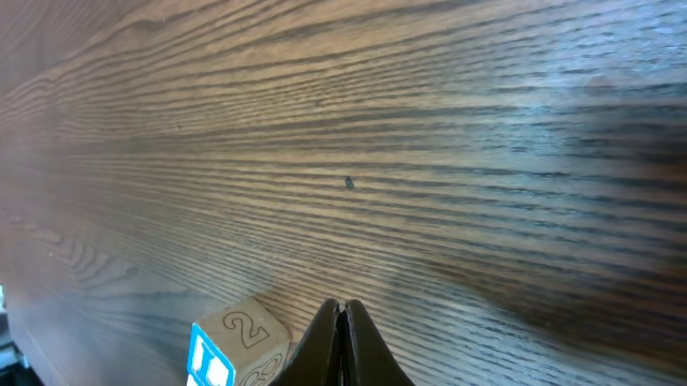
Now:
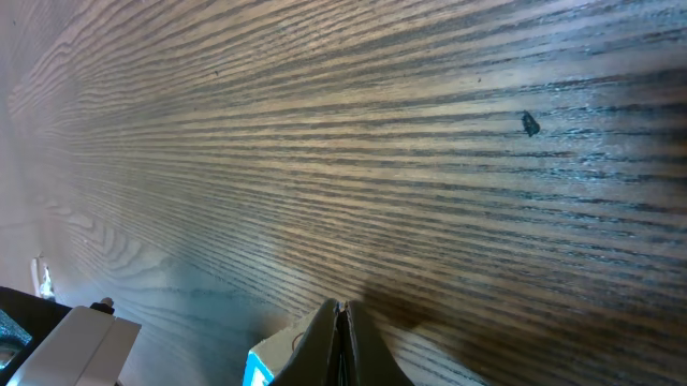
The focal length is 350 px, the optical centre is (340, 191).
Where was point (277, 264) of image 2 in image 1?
[219, 268]
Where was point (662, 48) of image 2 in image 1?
[394, 153]
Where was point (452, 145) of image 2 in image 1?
[316, 191]
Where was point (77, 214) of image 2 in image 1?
[45, 230]
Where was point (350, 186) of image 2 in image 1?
[264, 213]
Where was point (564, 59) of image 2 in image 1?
[361, 151]
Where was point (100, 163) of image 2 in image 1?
[74, 185]
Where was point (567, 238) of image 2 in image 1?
[368, 246]
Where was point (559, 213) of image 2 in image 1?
[364, 233]
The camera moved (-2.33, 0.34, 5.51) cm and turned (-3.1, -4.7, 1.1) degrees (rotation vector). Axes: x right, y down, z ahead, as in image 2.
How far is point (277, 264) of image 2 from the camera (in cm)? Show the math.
Same point in image 1: (219, 268)
Lens distortion: small
Without the rotation = (219, 268) rotated by (3.1, 4.7, -1.1) degrees = (253, 249)
Shift in x = 253 - 277 = -24 px
Pixels from centre = 253 - 340 = -87 px
Depth = (focal length * move right - pixels from centre * move ahead) / shift = (350 * (-2.33) - (-87) * 5.51) / (-24) = (-815.5 - (-479.37)) / (-24) = -336.13 / (-24) = 14.0 cm
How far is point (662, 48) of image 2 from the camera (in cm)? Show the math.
Same point in image 1: (394, 153)
Lens distortion: small
Without the rotation = (394, 153) rotated by (3.1, 4.7, -1.1) degrees = (423, 132)
Shift in x = 423 - 662 = -239 px
Pixels from centre = 423 - 340 = 83 px
Depth = (focal length * move right - pixels from centre * move ahead) / shift = (350 * (-2.33) - 83 * 5.51) / (-239) = (-815.5 - 457.33) / (-239) = -1272.83 / (-239) = 5.3 cm
